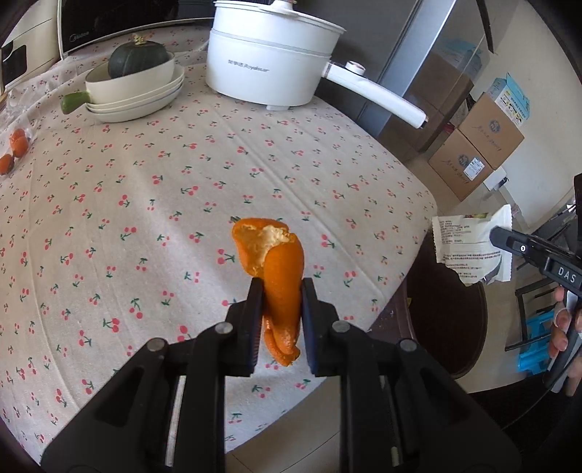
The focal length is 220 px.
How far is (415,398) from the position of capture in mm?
41

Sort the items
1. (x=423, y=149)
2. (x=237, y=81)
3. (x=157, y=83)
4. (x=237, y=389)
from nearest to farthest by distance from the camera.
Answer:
(x=237, y=389)
(x=157, y=83)
(x=237, y=81)
(x=423, y=149)

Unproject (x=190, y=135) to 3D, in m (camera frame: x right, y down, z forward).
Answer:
(-0.117, -0.122, 0.255)

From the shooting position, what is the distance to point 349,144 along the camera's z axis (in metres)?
0.338

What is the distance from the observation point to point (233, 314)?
0.286 ft

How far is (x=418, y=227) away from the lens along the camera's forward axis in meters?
0.267

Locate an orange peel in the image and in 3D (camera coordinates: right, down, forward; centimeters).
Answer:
[276, 262], at (-0.2, 1.6, 11.0)

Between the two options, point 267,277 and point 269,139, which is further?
point 269,139

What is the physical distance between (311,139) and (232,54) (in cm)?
18.1

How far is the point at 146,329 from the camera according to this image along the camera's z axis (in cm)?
13.8

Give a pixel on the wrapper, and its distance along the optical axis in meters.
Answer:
(469,247), 0.159 meters

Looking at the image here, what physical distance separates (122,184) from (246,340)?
0.725 feet

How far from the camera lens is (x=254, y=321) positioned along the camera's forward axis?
8.3cm

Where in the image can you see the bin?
(451, 320)

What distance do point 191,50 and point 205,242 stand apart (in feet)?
1.558

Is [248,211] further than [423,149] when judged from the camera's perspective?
No

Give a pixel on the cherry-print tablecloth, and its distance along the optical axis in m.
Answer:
(146, 218), 0.184 m

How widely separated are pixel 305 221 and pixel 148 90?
0.274 metres

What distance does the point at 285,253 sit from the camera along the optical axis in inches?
4.44

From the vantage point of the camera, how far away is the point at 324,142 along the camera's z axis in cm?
32.0

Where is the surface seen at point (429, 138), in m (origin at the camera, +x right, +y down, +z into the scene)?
(0.738, -0.453, 0.864)
